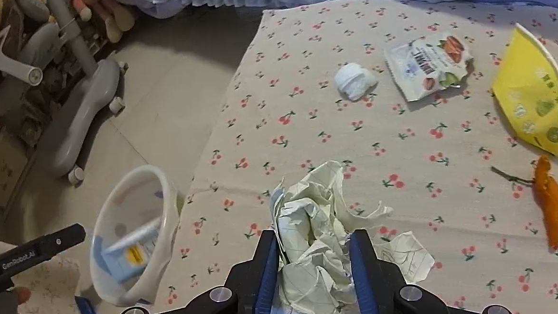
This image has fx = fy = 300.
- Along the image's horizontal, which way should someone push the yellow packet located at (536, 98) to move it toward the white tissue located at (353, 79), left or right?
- Left.
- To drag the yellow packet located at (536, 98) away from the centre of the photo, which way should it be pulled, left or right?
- Right.
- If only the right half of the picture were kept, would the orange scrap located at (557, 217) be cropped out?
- No.
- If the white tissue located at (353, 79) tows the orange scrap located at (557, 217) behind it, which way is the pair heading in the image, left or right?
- Left.
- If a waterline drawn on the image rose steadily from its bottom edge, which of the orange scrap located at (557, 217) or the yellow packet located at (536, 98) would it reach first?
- The orange scrap.
